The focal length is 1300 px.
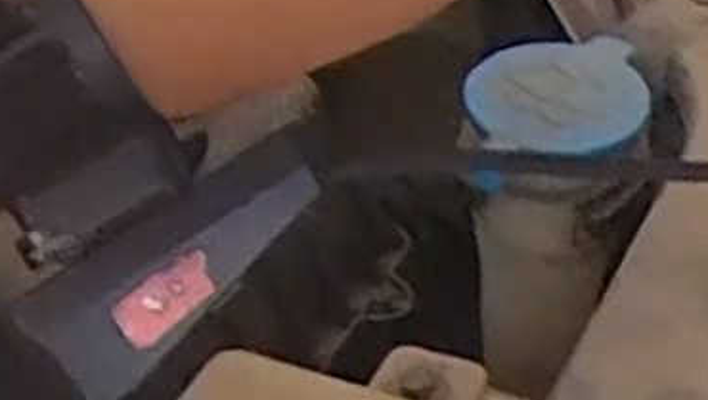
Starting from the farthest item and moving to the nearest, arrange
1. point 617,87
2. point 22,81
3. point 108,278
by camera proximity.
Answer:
point 617,87 → point 108,278 → point 22,81

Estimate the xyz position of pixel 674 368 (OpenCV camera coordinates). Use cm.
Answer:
(7.9, 4.2, 31.9)

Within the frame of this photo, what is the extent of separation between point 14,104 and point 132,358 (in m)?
0.060

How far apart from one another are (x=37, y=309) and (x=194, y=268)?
32 mm

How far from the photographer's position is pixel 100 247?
0.263 meters

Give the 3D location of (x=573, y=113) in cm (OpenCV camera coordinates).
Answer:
(6.8, -2.7, 40.4)

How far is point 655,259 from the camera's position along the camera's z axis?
34.8 cm

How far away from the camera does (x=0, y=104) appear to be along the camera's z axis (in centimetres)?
23.7

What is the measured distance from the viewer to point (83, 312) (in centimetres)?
26.2

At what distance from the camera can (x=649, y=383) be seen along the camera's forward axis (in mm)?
314

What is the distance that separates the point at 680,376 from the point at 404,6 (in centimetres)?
11.4

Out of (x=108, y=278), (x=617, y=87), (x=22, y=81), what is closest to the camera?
(x=22, y=81)

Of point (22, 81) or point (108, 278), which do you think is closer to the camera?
point (22, 81)

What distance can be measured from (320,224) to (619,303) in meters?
0.265

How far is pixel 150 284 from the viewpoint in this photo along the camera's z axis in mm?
265

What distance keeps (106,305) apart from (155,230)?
0.018 m

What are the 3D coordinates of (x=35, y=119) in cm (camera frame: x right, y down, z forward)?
(-5.8, -1.5, 24.1)

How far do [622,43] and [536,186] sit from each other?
64mm

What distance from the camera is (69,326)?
262 millimetres

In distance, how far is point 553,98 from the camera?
0.409m

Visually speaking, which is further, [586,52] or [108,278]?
[586,52]

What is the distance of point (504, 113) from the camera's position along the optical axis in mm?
404
